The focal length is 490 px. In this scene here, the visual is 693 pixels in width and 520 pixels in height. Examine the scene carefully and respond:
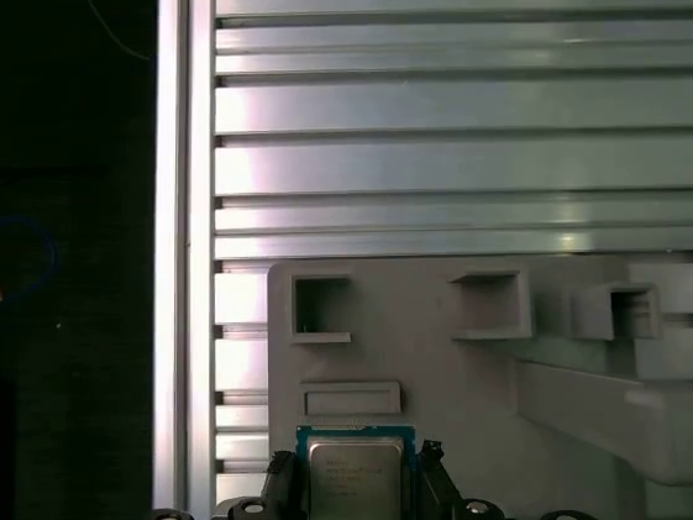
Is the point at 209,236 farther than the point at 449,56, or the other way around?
the point at 449,56

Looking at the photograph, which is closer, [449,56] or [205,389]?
[205,389]

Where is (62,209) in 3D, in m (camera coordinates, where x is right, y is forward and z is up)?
(-0.694, 1.165, 0.124)

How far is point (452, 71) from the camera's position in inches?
12.65

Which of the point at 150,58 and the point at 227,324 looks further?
the point at 150,58

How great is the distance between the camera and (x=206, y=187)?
0.305 m

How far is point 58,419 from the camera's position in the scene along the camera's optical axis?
109.3 centimetres

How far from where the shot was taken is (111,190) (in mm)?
1172

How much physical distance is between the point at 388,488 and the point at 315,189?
0.199m

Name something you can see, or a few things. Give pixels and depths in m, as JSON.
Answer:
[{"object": "grey moulded plastic tray", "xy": [426, 348], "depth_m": 0.290}, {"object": "slatted aluminium counter", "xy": [426, 162], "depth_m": 0.312}]

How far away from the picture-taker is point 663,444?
0.497 ft

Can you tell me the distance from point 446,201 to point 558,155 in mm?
78

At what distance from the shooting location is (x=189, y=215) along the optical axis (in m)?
0.308

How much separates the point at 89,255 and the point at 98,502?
57.7 centimetres

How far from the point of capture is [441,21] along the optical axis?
0.326 meters

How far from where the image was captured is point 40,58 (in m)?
1.217

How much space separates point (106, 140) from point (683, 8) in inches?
46.75

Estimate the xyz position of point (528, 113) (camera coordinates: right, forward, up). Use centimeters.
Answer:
(11.5, 31.8, 9.3)
